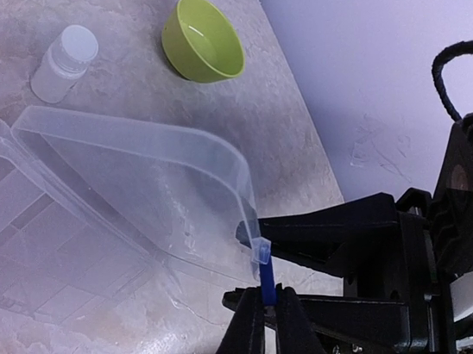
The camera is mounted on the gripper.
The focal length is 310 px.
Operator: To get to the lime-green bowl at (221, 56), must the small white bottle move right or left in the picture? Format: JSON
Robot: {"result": "right"}
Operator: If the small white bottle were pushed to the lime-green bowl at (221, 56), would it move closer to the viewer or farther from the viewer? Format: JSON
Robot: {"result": "farther"}
